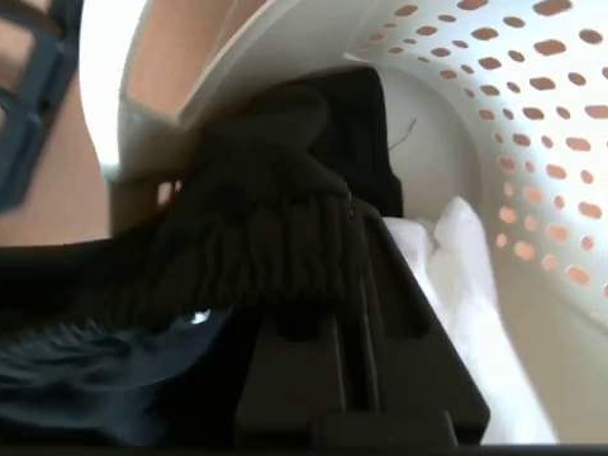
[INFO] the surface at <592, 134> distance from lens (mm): 332
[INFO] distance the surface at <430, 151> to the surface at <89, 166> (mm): 380
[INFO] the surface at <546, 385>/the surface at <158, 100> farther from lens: surface at <158, 100>
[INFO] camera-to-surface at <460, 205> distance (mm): 415
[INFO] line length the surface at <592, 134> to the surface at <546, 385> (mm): 214
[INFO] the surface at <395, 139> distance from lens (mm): 458
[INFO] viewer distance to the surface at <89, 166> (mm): 457
